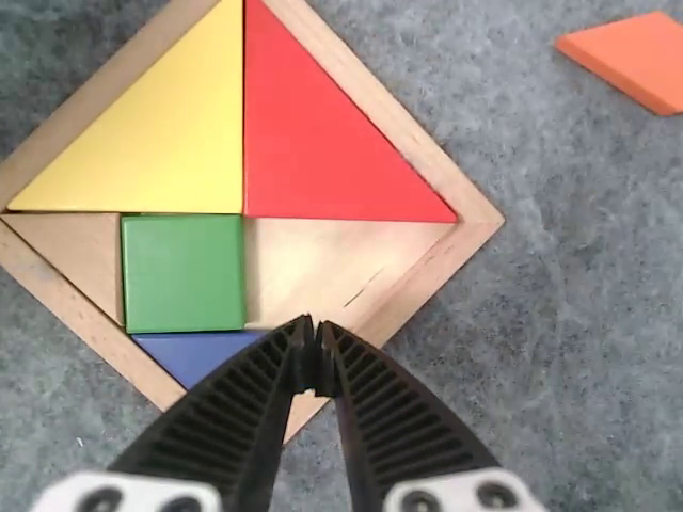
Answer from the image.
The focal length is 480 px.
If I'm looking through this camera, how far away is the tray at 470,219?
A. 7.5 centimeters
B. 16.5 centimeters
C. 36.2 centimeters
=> B
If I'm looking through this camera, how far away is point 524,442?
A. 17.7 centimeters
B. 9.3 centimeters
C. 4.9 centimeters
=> A
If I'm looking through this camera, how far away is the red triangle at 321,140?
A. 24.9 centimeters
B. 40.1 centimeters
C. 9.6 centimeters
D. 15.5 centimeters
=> D
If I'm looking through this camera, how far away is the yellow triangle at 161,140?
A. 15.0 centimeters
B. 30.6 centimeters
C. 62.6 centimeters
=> A
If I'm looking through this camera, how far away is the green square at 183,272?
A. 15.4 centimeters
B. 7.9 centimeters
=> A
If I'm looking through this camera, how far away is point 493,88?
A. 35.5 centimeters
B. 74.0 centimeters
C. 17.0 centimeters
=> C
